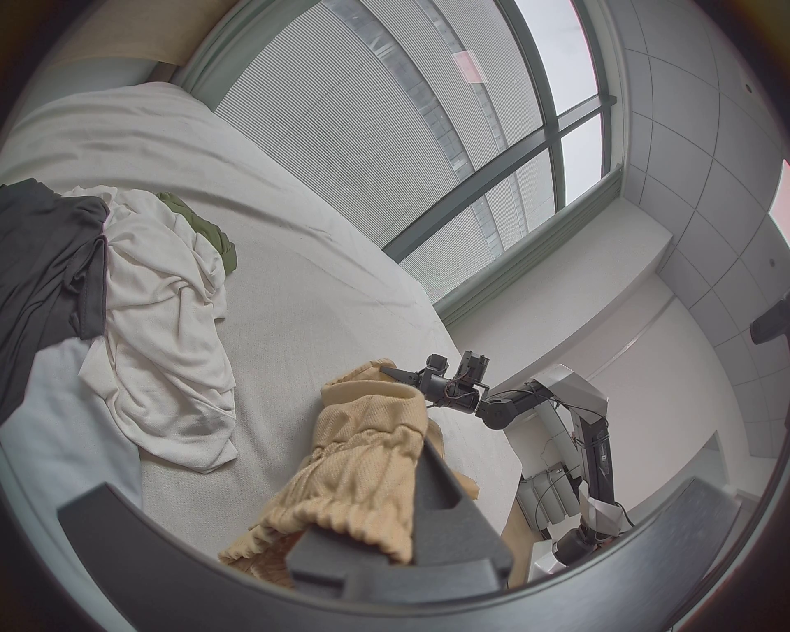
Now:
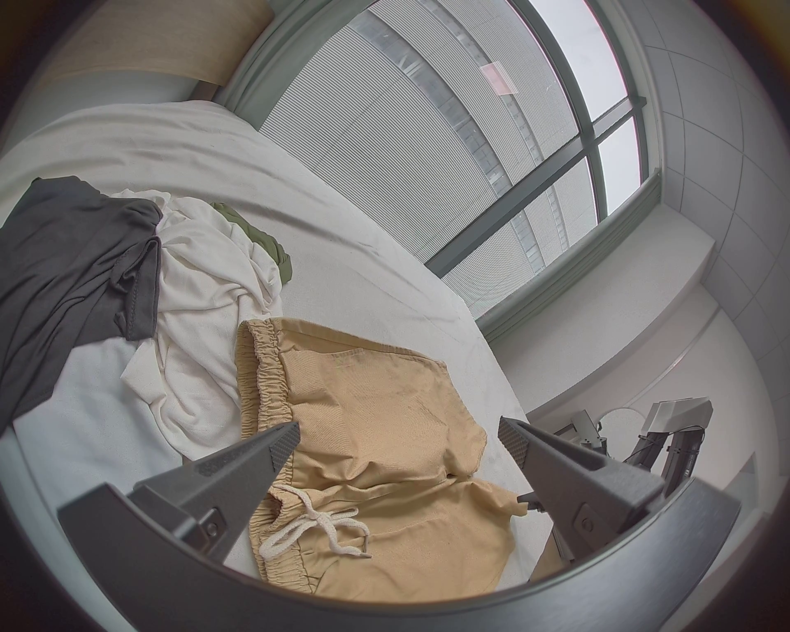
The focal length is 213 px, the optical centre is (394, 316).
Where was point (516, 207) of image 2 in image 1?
[477, 193]
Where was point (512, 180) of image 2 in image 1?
[475, 167]
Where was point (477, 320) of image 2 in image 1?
[435, 303]
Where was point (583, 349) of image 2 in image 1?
[539, 331]
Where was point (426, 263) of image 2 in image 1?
[384, 247]
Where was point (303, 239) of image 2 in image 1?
[251, 226]
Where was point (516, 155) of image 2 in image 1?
[482, 142]
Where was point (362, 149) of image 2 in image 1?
[321, 130]
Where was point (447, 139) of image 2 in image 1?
[409, 123]
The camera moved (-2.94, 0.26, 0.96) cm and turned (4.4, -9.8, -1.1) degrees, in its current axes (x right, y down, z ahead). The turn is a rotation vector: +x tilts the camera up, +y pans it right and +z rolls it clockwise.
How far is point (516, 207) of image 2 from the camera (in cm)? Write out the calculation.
Same point in image 1: (477, 193)
Lens distortion: too large to triangulate
Estimated depth ≈ 118.9 cm
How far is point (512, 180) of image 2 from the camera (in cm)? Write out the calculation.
Same point in image 1: (475, 167)
Lens distortion: too large to triangulate
Estimated depth ≈ 119.2 cm
